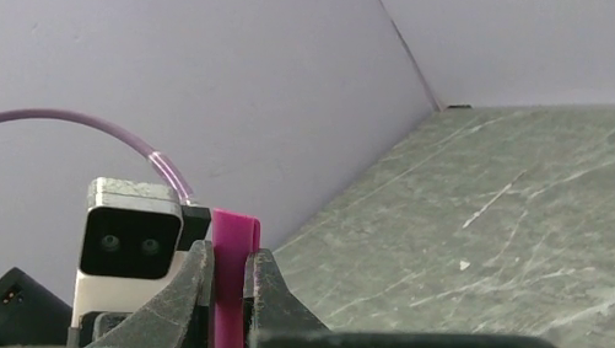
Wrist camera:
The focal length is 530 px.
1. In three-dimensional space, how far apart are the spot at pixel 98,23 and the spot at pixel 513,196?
0.563 meters.
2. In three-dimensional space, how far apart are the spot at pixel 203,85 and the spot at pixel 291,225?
0.261 meters.
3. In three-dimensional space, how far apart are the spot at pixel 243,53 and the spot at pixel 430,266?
0.416 meters.
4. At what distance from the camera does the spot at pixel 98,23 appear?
0.698 meters.
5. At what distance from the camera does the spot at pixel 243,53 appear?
0.795 meters.
